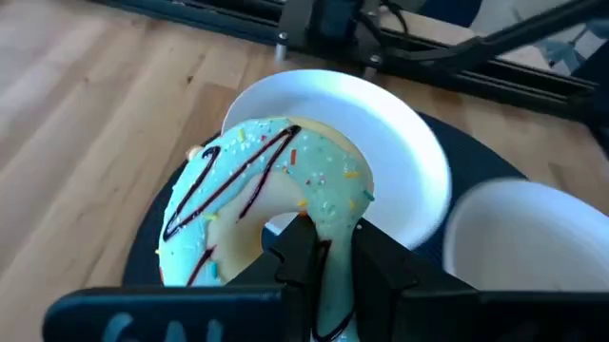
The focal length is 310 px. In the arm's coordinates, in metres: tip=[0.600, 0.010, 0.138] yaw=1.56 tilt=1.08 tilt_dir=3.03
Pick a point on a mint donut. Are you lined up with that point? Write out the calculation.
Mint donut: pixel (266, 194)
Going straight down, the gripper lands at: (335, 227)
Offset right in the image ≈ -0.026 m
Offset up in the image ≈ 0.001 m
Image right, in the arm's axes = (cos(yaw), sin(yaw)) = (cos(1.56), sin(1.56)) = (0.011, 1.000)
Image up, in the arm's axes = (-sin(yaw), cos(yaw)) = (-1.000, 0.011)
Move = offset right · image right + offset up · image up = -0.026 · (0.011, 1.000) + 0.001 · (-1.000, 0.011) = (-0.001, -0.026) m
New position = tip + move = (0.600, 0.010) + (-0.001, -0.026) = (0.599, -0.016) m
Distance to move = √((-0.001)² + (-0.026)²) = 0.026 m
Lined up (within 0.02 m)? 0.026 ≥ 0.02, so no
